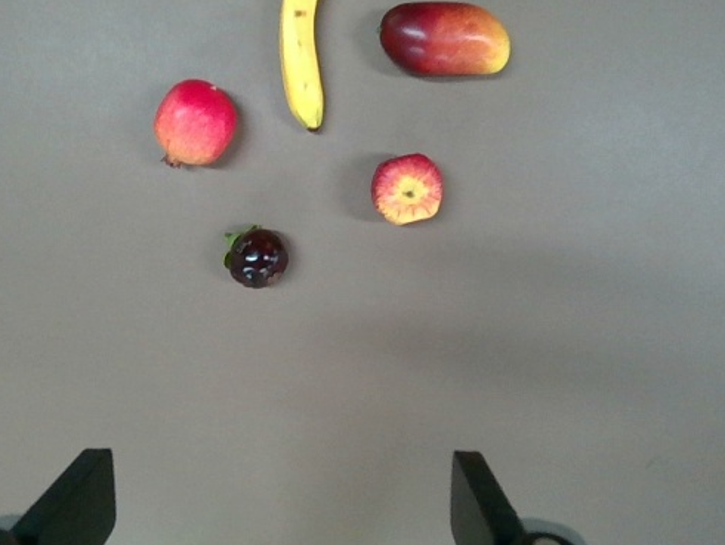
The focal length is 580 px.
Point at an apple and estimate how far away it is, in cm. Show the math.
Location: (406, 188)
Edges: (372, 196), (441, 183)
Span in pixels = sqrt((441 - 372)^2 + (196 - 183)^2) = 70 px
Real span ≈ 6.6 cm
Distance = focal length * real span / span in pixels = 580 * 6.6 / 70 = 54.7 cm
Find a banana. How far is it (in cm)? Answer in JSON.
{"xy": [307, 27], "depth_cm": 53.4}
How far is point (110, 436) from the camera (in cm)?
66.1
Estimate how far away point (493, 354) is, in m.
0.63
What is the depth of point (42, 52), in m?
0.58
